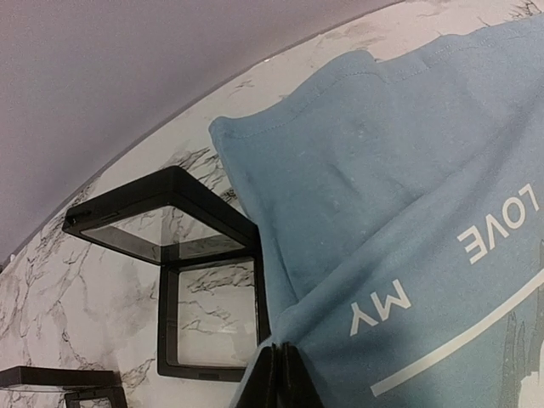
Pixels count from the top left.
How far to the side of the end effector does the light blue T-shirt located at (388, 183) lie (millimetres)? 54 to the right
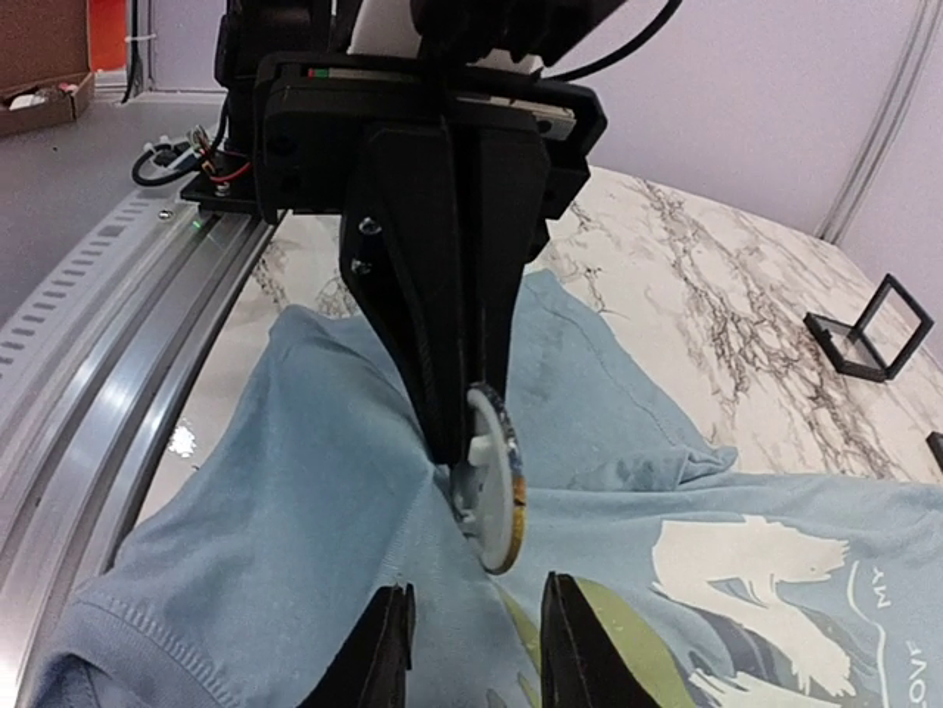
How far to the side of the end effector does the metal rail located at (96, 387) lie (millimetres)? 165 to the left
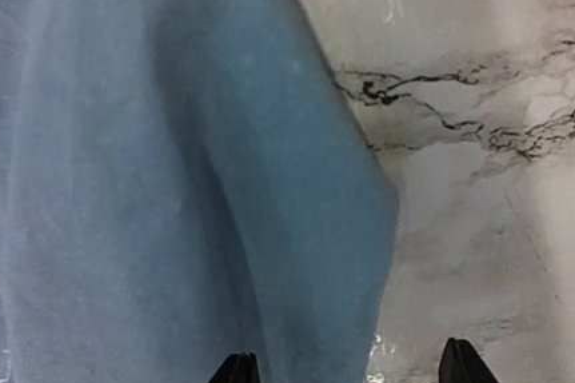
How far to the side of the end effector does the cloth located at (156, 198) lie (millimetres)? 48 to the left
